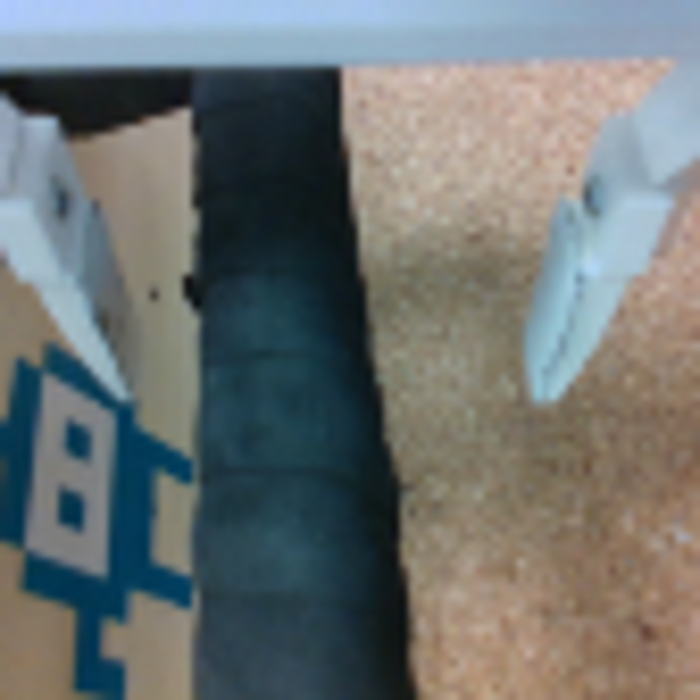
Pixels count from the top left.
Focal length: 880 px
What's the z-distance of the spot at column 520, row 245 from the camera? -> Around 32.3 cm.
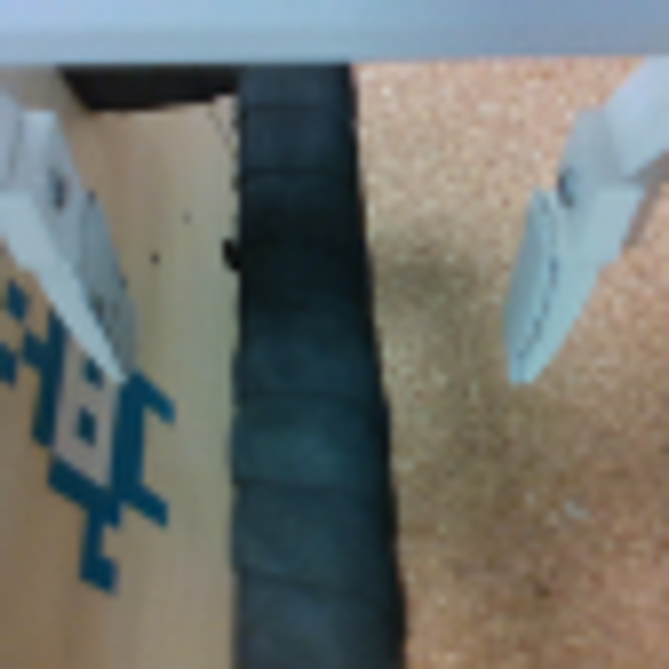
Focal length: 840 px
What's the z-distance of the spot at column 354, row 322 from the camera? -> Around 16.8 cm.
